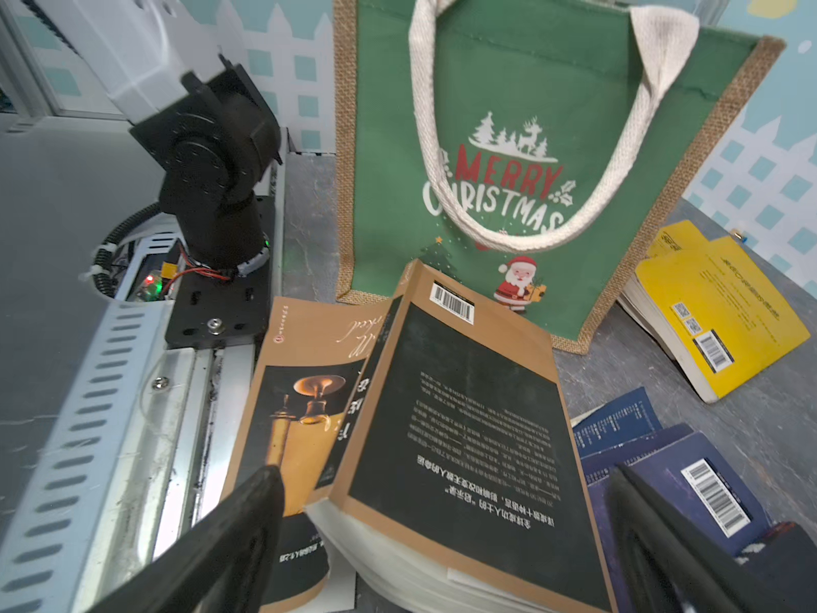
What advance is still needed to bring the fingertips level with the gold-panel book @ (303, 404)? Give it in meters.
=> around 0.130 meters
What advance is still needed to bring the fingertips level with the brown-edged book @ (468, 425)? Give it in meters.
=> around 0.077 meters
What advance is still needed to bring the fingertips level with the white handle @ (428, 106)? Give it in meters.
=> around 0.172 meters
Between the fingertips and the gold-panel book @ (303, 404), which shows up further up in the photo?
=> the gold-panel book @ (303, 404)
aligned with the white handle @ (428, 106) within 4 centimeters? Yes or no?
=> no
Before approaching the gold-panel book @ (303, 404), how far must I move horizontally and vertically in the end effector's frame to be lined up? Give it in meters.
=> 0.107 meters to the left; 0.092 meters down
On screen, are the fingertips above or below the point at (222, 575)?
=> above
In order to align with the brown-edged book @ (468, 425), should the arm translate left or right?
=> right
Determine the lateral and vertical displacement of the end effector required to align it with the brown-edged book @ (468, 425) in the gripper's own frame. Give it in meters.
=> 0.011 meters to the right; 0.056 meters down
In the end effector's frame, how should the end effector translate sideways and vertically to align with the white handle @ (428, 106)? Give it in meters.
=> 0.012 meters to the left; 0.091 meters up
